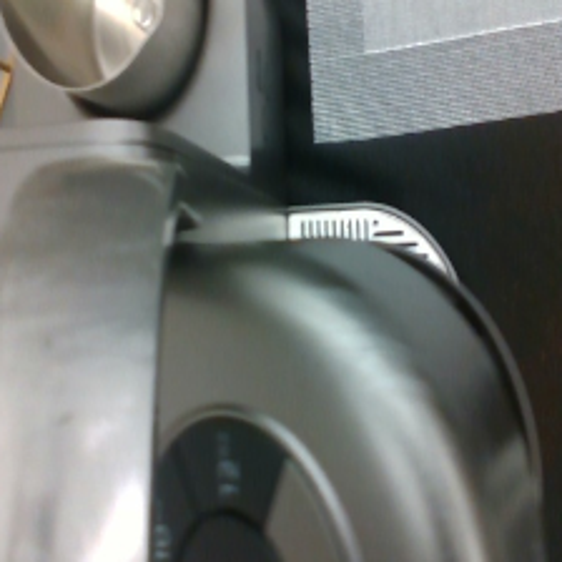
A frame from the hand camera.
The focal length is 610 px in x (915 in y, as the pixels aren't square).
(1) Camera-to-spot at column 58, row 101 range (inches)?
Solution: approx. 14.1 inches
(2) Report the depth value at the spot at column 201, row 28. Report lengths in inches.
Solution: approx. 13.3 inches
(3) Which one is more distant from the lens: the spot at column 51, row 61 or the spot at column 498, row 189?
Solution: the spot at column 498, row 189
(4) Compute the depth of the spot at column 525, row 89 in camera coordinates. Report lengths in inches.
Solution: approx. 17.3 inches
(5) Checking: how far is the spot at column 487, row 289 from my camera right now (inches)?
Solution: approx. 17.5 inches
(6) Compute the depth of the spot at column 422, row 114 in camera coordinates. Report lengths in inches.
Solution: approx. 17.7 inches
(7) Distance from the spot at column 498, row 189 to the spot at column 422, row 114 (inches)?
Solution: approx. 2.5 inches
